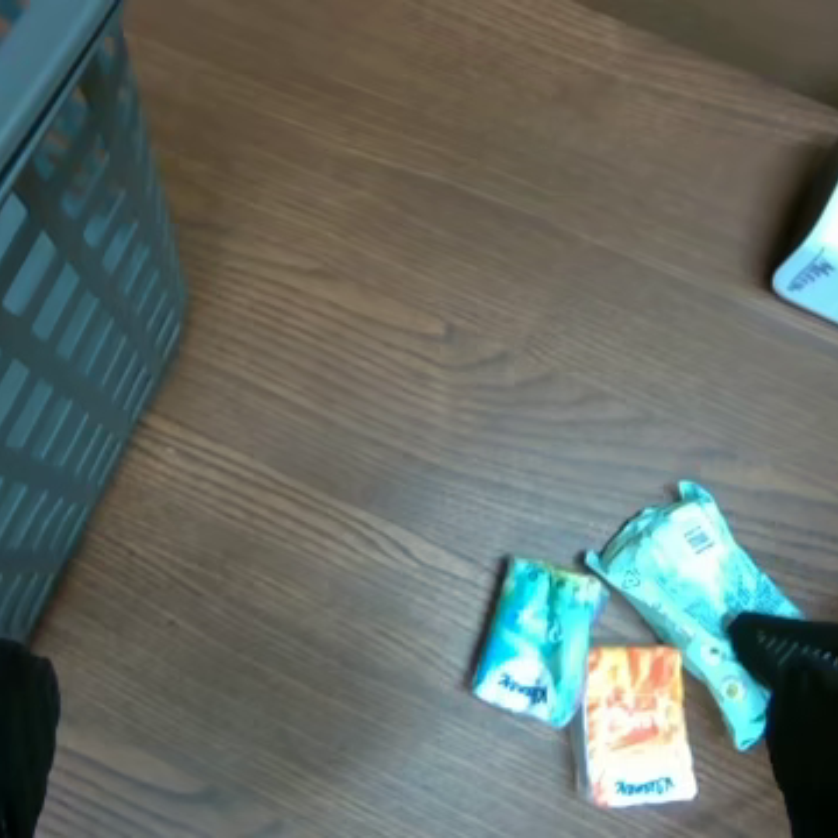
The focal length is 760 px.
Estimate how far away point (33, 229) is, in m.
0.220
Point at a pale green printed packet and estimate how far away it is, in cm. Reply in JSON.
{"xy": [673, 562], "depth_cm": 40.3}
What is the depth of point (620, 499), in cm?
43.4
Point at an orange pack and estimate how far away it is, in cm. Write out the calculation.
Position in the image: (631, 722)
Edges: (580, 728), (685, 724)
Size in pixels = sqrt((685 - 580)^2 + (728 - 724)^2) = 105 px
Actual size ≈ 5.2 cm
Distance from the camera = focal length * actual size / size in pixels = 760 * 5.2 / 105 = 37.6 cm
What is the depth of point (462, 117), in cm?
49.0
